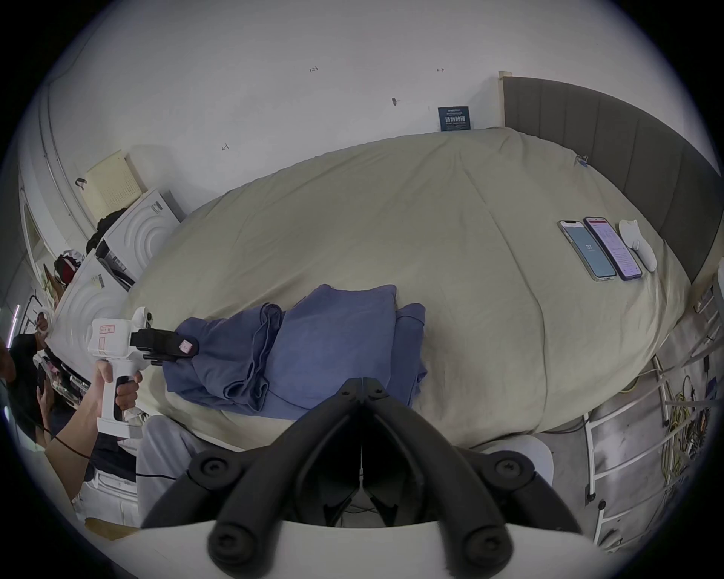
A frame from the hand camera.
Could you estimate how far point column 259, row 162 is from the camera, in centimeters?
102.0 cm
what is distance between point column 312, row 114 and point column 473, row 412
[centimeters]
127.7 cm
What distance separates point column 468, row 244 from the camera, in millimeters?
308 mm
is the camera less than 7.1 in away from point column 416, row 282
no
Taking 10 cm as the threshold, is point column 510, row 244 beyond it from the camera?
yes
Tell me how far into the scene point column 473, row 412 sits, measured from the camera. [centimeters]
17.4 cm
